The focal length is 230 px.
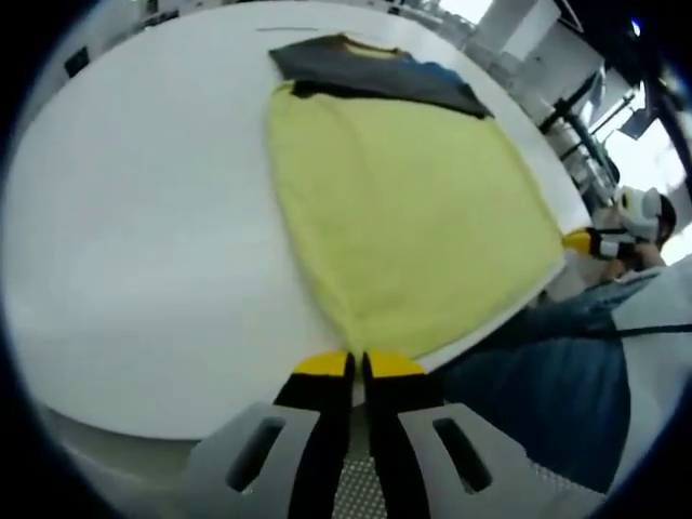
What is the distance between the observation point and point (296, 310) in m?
0.121

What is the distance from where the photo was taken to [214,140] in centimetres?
14.4

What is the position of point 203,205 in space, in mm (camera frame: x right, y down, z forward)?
(-100, -32, 125)

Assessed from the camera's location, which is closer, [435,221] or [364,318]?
[364,318]

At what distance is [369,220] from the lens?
14.8 cm

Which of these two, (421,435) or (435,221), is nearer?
(421,435)

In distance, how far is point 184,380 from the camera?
87mm

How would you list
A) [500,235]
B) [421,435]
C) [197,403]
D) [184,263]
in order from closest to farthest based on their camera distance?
[421,435], [197,403], [184,263], [500,235]

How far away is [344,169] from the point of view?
15.9cm

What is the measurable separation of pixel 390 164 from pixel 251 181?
10.6 cm

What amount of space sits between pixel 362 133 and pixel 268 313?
0.158 metres

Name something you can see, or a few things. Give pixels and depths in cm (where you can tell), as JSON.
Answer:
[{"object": "yellow garment", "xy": [416, 216], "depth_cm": 16.1}, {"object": "white table", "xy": [141, 238]}]

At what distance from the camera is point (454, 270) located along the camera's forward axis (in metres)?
0.157

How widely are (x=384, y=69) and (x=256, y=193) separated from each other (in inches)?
10.72

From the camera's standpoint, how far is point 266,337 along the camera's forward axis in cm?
11.2

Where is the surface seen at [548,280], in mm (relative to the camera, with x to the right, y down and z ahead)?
(227, 31, 198)

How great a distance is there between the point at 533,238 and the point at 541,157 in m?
0.301

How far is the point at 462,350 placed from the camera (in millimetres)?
139
